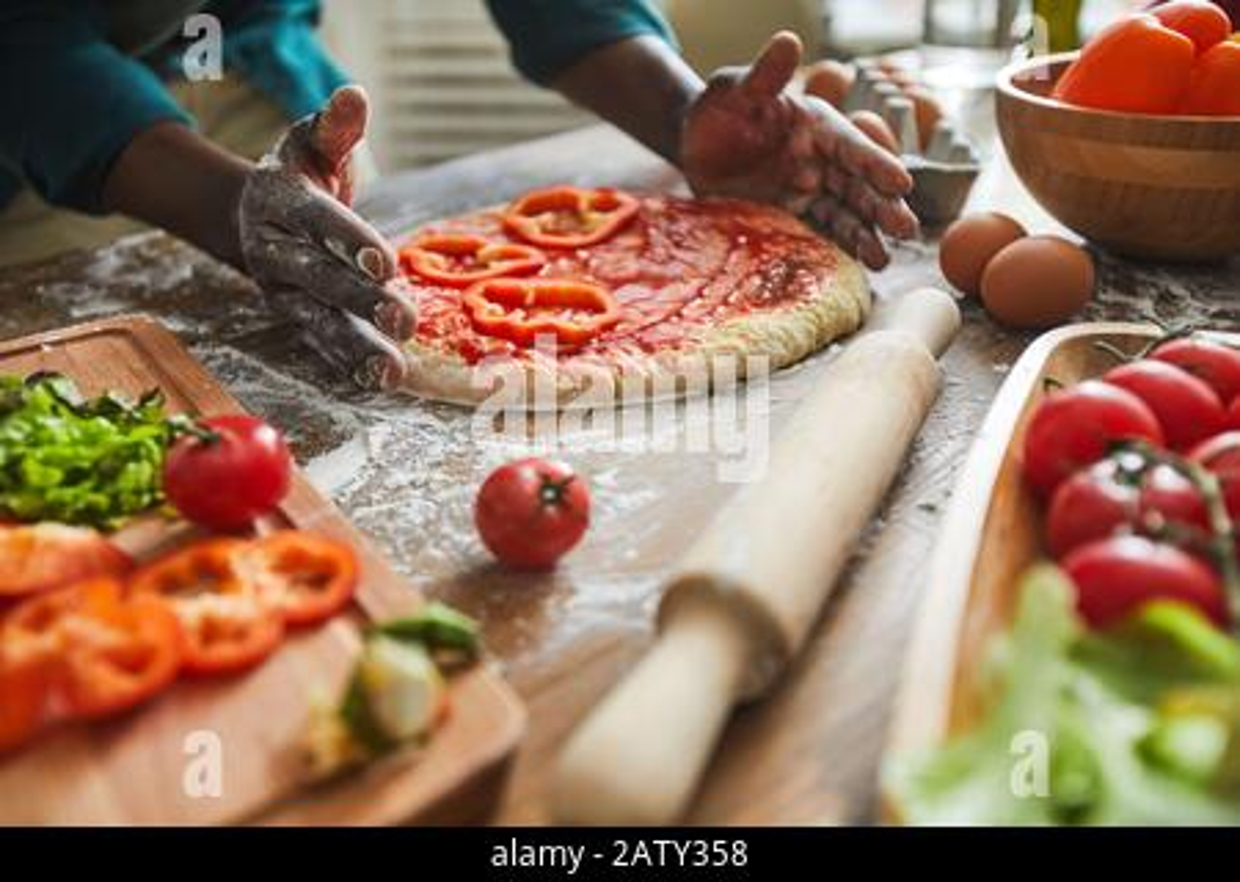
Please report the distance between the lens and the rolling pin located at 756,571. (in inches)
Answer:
28.4 inches
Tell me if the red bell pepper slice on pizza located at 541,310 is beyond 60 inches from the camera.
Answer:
no
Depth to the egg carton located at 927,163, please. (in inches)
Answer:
45.0 inches
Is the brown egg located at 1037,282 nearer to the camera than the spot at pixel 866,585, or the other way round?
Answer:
the spot at pixel 866,585
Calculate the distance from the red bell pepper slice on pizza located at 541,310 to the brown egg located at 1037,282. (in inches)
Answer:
9.9 inches
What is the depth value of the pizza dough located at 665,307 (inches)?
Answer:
39.6 inches
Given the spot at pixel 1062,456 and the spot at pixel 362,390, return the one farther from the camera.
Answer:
the spot at pixel 362,390
